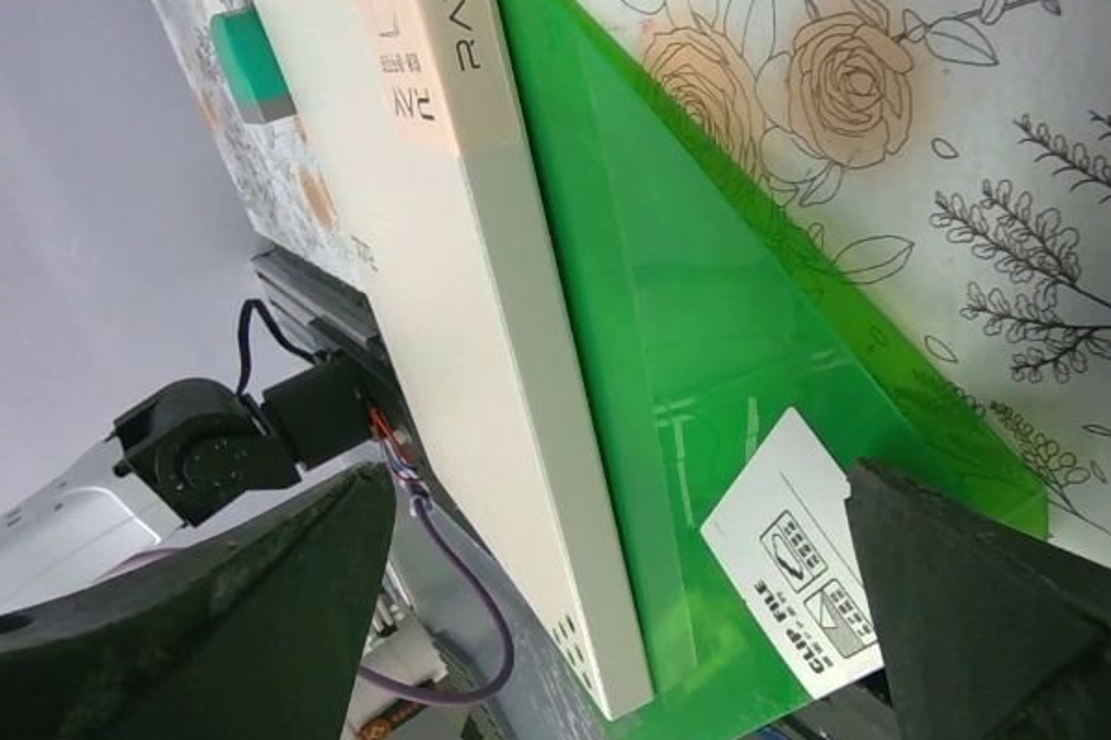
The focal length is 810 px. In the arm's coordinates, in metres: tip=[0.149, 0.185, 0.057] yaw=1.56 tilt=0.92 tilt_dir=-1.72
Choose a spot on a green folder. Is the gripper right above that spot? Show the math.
Green folder: pixel (727, 331)
Where the gripper would land: (781, 376)
Gap right in the picture: about -0.019 m
Gap up in the picture: about -0.002 m
Picture right, in the arm's axes = (cos(yaw), sin(yaw)) = (cos(1.56), sin(1.56)) = (0.011, 1.000)
Picture up, in the arm's axes = (-sin(yaw), cos(yaw)) = (-1.000, 0.011)
Move = gap right * picture right + gap up * picture up = -0.019 * (0.011, 1.000) + (-0.002) * (-1.000, 0.011) = (0.002, -0.019) m
Target = tip + move = (0.149, 0.185) + (0.002, -0.019) = (0.151, 0.166) m
Length of the move = sqrt(0.002^2 + (-0.019)^2) = 0.019 m
Lined up (within 0.02 m)? 0.019 < 0.02, so yes
